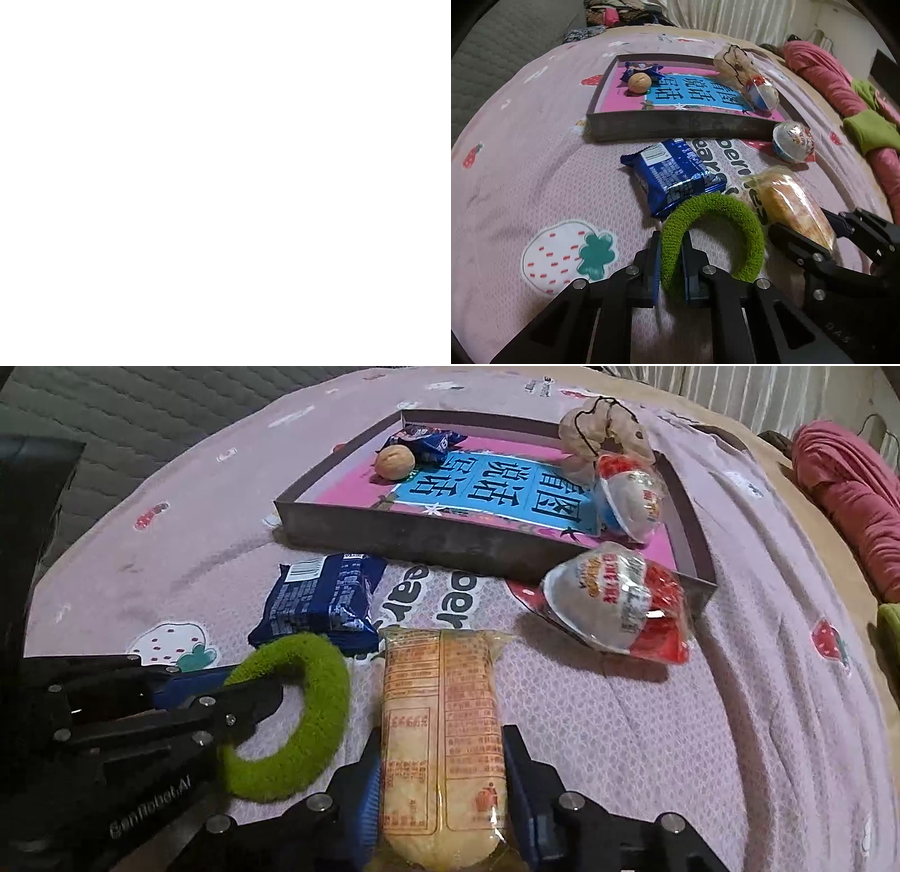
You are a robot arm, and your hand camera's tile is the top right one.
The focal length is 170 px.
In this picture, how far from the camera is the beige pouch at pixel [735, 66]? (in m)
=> 0.243 m from the camera.
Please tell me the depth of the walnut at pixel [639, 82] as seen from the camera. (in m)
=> The walnut at pixel [639, 82] sits about 0.202 m away.
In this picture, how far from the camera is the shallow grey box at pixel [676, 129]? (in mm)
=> Close to 177 mm.
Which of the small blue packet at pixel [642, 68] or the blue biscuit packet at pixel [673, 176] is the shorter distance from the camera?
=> Closer: the blue biscuit packet
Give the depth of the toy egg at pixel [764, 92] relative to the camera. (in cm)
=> Its depth is about 20.3 cm.
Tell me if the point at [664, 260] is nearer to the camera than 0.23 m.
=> yes
